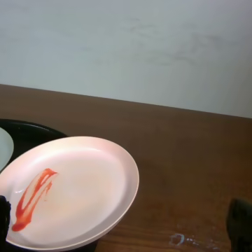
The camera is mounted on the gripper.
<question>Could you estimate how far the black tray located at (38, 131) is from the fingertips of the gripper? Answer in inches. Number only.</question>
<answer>13.6</answer>
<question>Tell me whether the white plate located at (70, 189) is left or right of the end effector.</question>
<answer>left</answer>
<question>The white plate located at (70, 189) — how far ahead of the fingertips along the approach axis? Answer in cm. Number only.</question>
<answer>16.6</answer>
